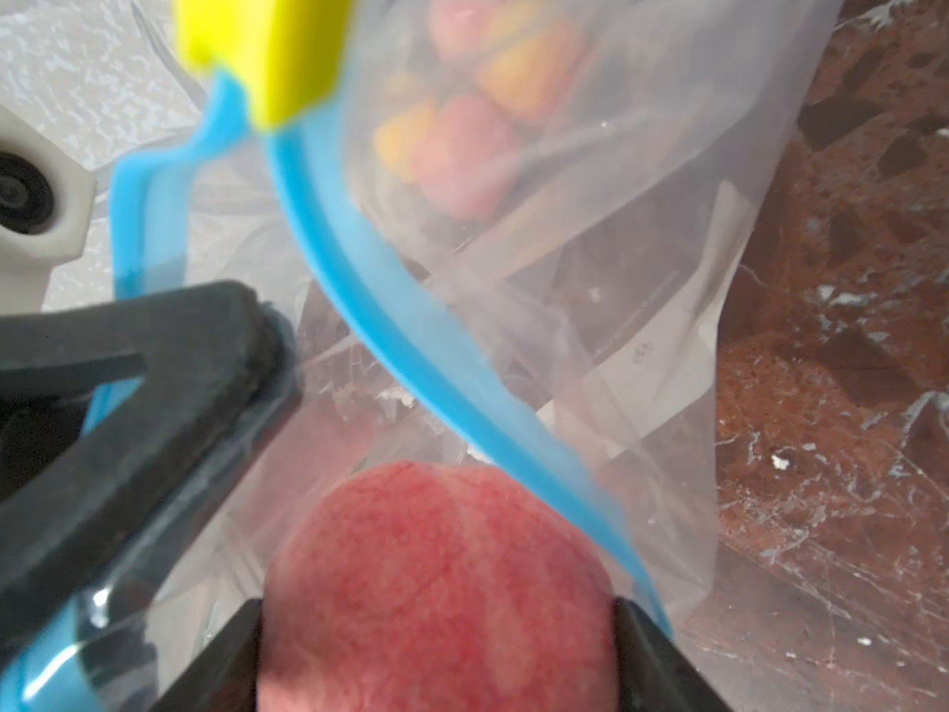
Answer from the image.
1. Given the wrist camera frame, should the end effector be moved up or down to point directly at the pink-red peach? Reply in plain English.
As shown by the wrist cam, the gripper reaches the pink-red peach in aim by moving up.
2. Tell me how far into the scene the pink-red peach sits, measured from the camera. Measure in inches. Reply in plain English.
The pink-red peach lies at roughly 3.0 inches from the camera.
